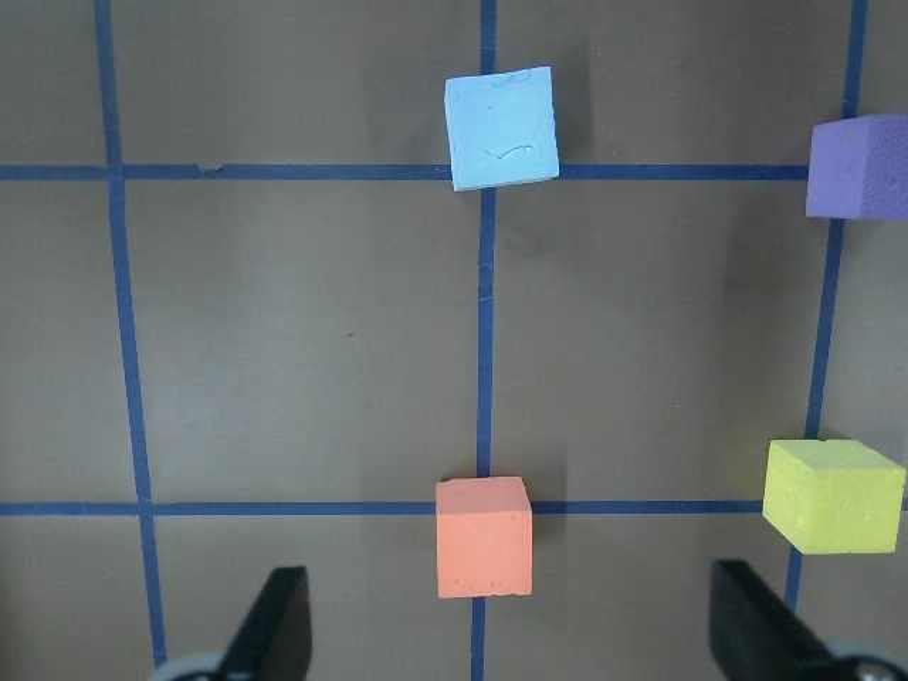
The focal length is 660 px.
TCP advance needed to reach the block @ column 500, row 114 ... 225 mm
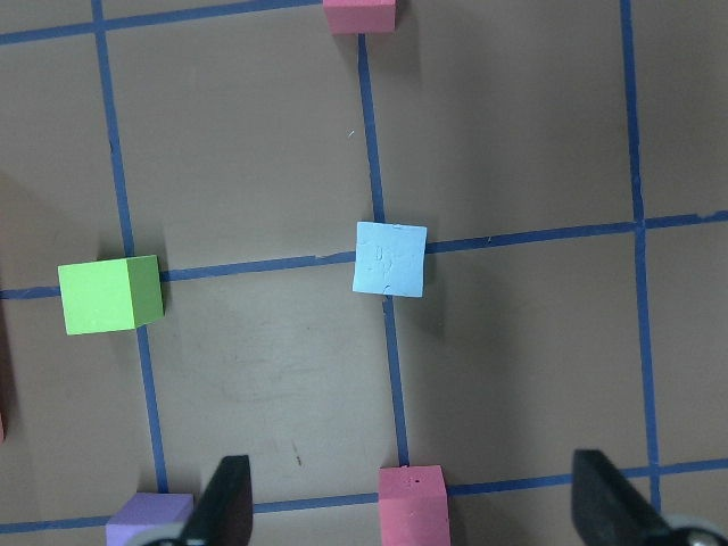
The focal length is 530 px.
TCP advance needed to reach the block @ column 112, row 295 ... 287 mm
